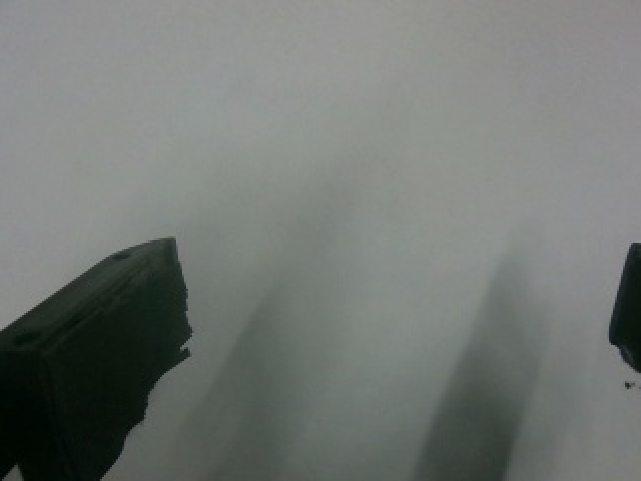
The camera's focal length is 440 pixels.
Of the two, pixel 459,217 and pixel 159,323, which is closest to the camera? pixel 159,323
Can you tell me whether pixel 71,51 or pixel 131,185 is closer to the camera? pixel 131,185
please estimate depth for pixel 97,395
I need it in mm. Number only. 68
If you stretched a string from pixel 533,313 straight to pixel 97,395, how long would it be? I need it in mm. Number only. 107
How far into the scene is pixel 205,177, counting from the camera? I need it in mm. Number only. 134
